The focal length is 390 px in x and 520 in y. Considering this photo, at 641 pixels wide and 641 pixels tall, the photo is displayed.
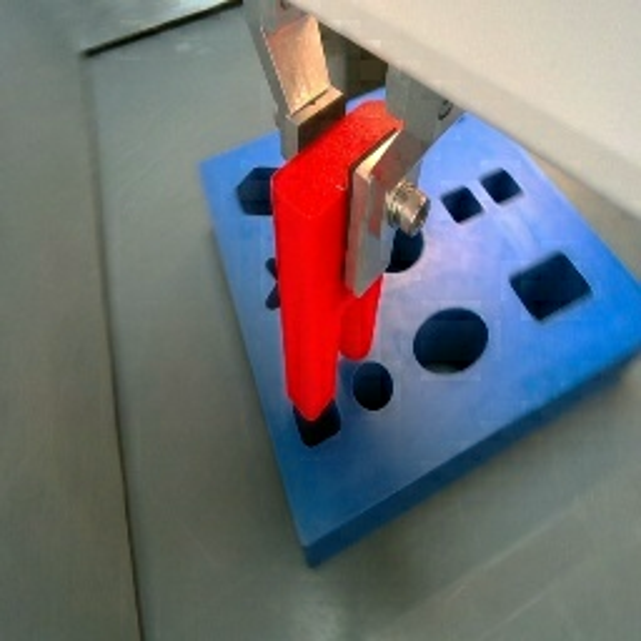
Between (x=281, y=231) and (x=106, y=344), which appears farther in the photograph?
(x=106, y=344)

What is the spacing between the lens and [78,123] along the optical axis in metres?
0.404

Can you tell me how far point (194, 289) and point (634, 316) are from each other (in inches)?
11.70

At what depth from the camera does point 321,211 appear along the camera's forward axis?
0.114 metres

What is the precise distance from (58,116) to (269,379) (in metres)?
0.332

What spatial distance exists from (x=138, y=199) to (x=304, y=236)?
303 millimetres

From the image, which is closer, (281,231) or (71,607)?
(281,231)

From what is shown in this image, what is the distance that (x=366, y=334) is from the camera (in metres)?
0.191

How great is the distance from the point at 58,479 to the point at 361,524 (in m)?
0.170

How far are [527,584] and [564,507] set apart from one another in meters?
0.044

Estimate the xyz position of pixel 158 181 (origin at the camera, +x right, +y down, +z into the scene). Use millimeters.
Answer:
(-147, -102, 374)

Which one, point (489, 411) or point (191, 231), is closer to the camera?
point (489, 411)

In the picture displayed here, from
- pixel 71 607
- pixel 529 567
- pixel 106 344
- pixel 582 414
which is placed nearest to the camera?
pixel 71 607

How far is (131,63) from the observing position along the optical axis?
0.468 meters

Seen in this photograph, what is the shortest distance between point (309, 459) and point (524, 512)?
0.134 m

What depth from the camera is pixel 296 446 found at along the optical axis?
20.5 centimetres

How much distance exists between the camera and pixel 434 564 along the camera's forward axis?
22.2 centimetres

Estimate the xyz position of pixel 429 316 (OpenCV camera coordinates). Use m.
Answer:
(0.069, -0.003, 0.234)

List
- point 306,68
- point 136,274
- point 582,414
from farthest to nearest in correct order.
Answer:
point 136,274 → point 582,414 → point 306,68

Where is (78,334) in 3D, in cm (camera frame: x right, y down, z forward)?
(-16.5, 0.6, 27.5)

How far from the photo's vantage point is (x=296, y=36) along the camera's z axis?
117mm

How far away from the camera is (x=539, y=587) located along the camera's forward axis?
214 mm

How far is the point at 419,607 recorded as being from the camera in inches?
8.39
